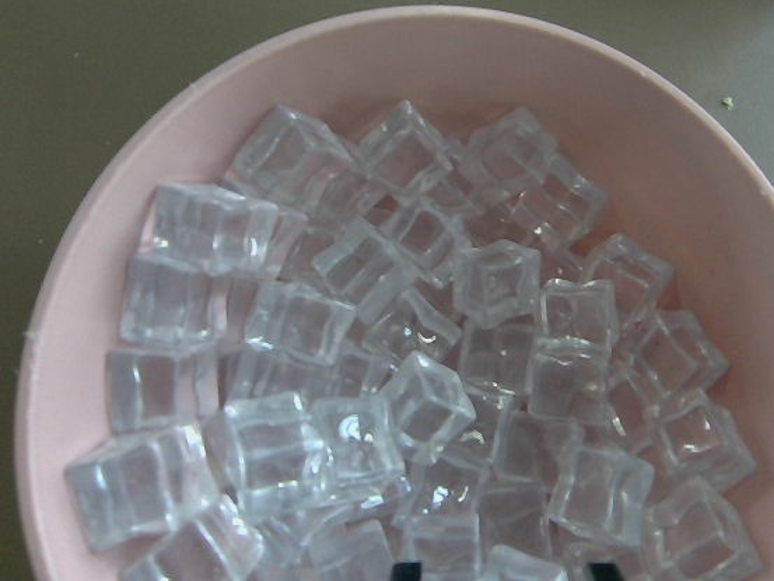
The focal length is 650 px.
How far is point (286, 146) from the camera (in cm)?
18.3
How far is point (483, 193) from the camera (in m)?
0.208
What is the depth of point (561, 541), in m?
0.196
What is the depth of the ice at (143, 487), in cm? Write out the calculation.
Actual size ~ 2.5 cm
Opposite edges: (126, 436), (158, 533)
Size in the image = sqrt((158 - 126)**2 + (533 - 436)**2) = 102 px
Distance from the camera = focal length * actual size / size in the image = 650 * 2.5 / 102 = 15.9 cm
